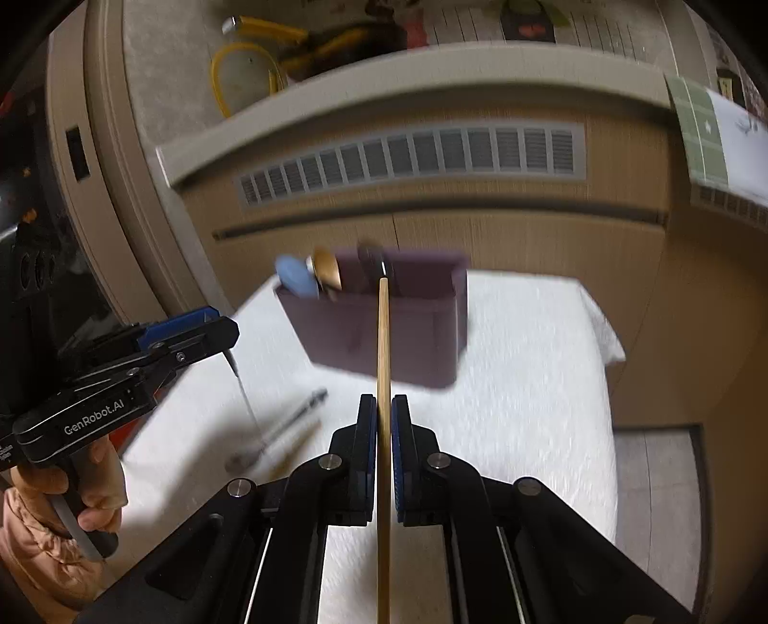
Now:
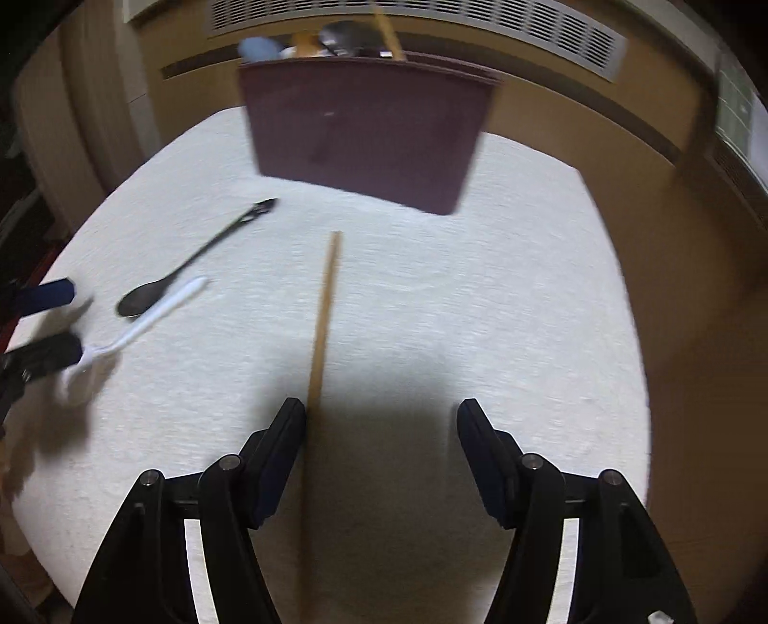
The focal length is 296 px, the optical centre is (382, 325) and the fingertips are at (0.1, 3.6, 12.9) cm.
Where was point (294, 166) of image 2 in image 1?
[336, 356]
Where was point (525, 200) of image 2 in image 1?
[519, 352]
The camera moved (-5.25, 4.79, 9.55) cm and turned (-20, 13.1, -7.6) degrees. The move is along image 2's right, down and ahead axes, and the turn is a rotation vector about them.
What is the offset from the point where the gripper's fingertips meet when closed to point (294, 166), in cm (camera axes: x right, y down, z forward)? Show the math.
Same point in image 1: (336, 356)
Lens distortion: too large to triangulate
Estimated depth ≈ 20.5 cm
Right of the camera ≈ -7.0 cm
Down from the camera ≈ -12.7 cm
Offset = (right, down, depth) − fingertips = (-7.0, -12.7, 20.5) − (0.1, 3.6, 12.9) = (-7.1, -16.3, 7.6) cm
Would closing now pinch that exact spot? no
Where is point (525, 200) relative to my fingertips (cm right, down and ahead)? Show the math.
Same point in image 1: (519, 352)
Lens distortion: too large to triangulate
Estimated depth ≈ 23.0 cm
Right of the camera ≈ 13.1 cm
Down from the camera ≈ -11.3 cm
Offset = (right, down, depth) − fingertips = (13.1, -11.3, 23.0) − (0.1, 3.6, 12.9) = (13.0, -14.9, 10.1) cm
Would closing now pinch that exact spot? no
